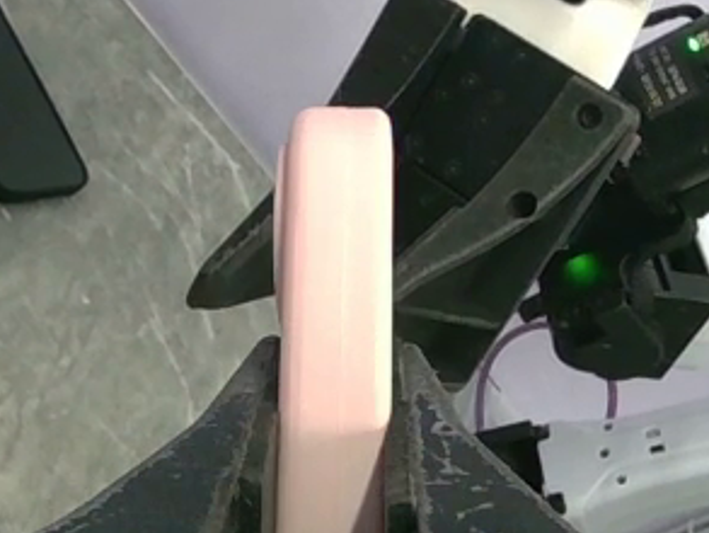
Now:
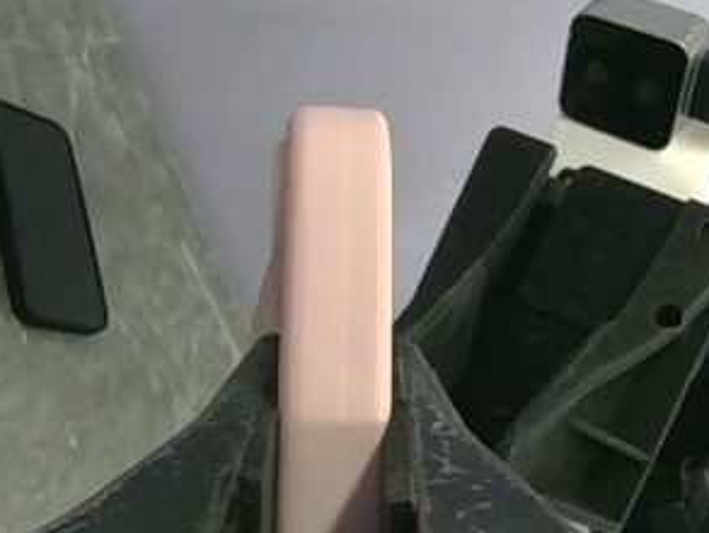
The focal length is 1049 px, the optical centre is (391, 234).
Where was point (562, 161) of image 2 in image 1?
moved
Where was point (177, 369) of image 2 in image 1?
[176, 200]
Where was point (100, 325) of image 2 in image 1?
[82, 181]
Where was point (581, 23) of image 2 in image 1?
moved
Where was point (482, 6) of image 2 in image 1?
out of view
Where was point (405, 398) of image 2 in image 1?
on the gripper
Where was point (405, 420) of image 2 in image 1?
on the gripper
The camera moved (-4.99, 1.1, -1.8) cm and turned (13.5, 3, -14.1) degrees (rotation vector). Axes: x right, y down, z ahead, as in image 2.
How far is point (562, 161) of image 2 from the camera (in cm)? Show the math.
In image 1: it moved, so can't triangulate
Depth by eye ≈ 35.3 cm
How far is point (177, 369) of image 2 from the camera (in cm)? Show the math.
In image 1: (176, 200)
Lens distortion: small
Corrected for the turn = (176, 200) rotated by (-13.5, -3, 14.1) degrees = (99, 388)
Disparity in x = 99 - 177 = -78 px
Pixels from centre = 99 - 391 = -292 px
Depth = (focal length × move right - pixels from centre × move ahead) / disparity = (1049 × (-4.99) - (-292) × (-1.8)) / (-78) = (-5234.51 - 525.6) / (-78) = -5760.11 / (-78) = 73.8 cm
